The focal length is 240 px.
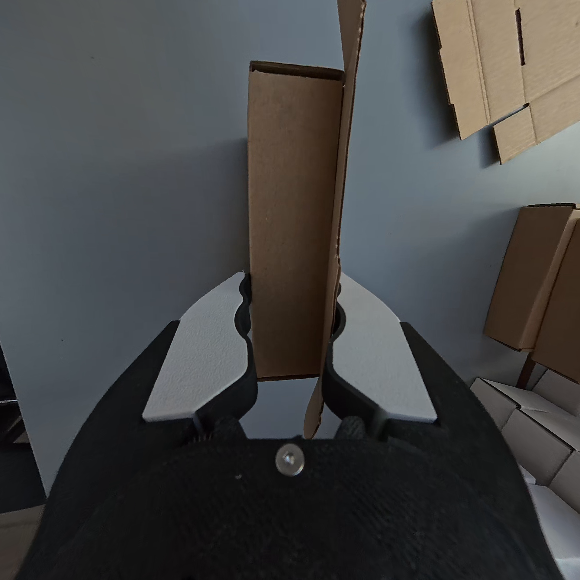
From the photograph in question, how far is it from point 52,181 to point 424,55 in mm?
307

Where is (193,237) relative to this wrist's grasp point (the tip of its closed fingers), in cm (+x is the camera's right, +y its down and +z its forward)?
(-8.3, -3.7, 6.4)

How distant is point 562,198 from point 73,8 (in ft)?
1.492

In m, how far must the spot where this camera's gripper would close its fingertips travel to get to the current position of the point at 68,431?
0.279

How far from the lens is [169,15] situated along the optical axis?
0.538 feet

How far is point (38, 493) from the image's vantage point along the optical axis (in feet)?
0.927

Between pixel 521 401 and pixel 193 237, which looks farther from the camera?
pixel 521 401

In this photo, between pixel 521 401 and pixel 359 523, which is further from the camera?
pixel 521 401

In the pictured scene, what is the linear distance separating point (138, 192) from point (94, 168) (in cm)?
3.2

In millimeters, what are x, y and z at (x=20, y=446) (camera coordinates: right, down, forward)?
(-303, 175, 273)

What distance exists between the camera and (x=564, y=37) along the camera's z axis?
213mm

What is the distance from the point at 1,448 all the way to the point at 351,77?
1.502ft

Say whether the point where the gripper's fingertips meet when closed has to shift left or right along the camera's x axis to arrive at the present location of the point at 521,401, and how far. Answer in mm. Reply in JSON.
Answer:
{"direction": "right", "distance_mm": 272}

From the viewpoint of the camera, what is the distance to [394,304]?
267 millimetres

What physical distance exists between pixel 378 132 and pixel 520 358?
0.349m

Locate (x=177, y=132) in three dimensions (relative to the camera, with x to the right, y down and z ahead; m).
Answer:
(-0.086, -0.119, 0.184)

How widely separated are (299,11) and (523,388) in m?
0.503

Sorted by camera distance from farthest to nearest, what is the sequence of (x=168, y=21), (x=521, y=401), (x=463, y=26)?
(x=521, y=401)
(x=463, y=26)
(x=168, y=21)

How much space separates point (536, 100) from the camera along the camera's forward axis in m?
0.225

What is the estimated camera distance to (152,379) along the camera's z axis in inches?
2.77

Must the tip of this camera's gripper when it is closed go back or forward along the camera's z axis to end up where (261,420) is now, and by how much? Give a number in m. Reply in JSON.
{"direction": "forward", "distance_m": 0.135}

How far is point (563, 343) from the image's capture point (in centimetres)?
23.9

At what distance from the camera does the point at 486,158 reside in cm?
23.6

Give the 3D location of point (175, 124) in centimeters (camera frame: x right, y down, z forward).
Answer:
(-8.6, -12.4, 18.3)

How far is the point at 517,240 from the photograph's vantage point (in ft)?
0.861

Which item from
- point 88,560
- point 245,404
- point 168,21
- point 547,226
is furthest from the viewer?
point 547,226

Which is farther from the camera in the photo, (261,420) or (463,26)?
(261,420)
